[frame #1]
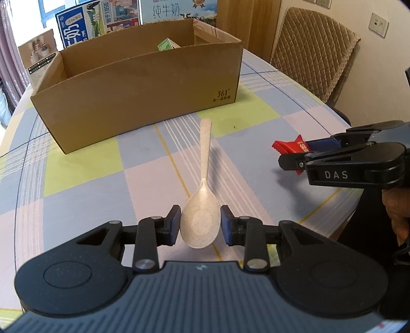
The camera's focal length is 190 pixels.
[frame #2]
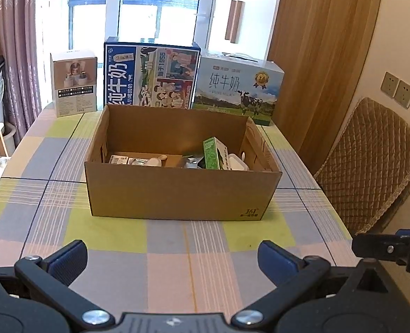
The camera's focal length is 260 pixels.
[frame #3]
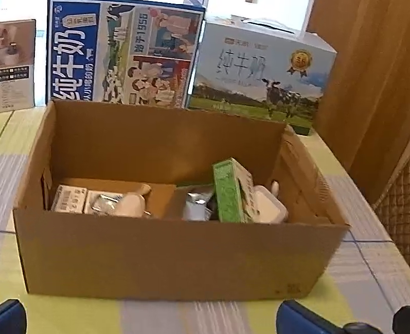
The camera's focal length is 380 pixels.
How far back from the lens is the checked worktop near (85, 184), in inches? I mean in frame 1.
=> 9.2 in.
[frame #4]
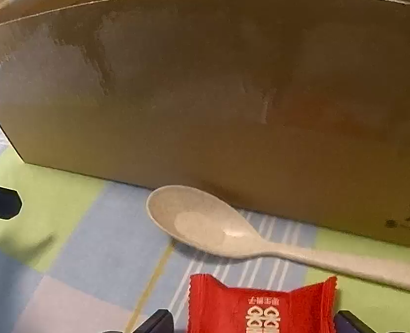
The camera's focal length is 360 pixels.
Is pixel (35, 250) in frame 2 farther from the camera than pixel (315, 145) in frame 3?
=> Nope.
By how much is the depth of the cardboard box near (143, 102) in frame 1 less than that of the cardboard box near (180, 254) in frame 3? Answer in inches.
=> 3.4 in.
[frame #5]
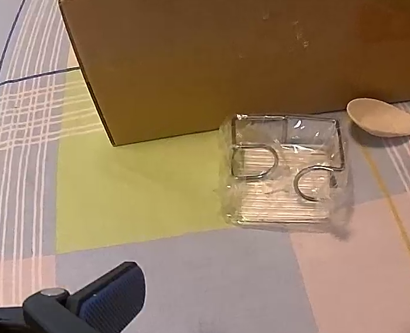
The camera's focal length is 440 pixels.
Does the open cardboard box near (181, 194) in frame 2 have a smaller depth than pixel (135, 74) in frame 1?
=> Nope.
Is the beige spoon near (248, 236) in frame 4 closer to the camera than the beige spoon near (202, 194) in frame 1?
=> Nope.
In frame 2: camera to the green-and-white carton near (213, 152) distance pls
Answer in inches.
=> 21.1 in.
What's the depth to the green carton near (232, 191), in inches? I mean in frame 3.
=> 18.3 in.
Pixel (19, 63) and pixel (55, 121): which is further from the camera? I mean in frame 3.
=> Pixel (19, 63).
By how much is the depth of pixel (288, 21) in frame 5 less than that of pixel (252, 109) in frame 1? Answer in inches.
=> 4.5 in.
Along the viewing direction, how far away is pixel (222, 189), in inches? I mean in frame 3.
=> 18.6 in.
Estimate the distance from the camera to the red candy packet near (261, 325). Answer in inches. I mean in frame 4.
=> 5.3 in.
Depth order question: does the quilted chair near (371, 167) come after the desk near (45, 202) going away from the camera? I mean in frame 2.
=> Yep.
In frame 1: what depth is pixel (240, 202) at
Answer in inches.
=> 8.9 in.
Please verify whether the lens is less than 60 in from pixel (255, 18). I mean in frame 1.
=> Yep.
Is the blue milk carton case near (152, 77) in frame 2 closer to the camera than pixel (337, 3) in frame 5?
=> Nope.
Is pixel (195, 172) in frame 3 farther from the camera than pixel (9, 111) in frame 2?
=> Nope.
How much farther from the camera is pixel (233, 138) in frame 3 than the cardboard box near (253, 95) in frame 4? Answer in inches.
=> 15.4 in.
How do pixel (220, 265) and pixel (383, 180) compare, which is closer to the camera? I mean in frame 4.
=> Pixel (383, 180).
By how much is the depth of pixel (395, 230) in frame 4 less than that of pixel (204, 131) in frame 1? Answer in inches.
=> 1.7 in.
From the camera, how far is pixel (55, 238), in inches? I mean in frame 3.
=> 12.4 in.
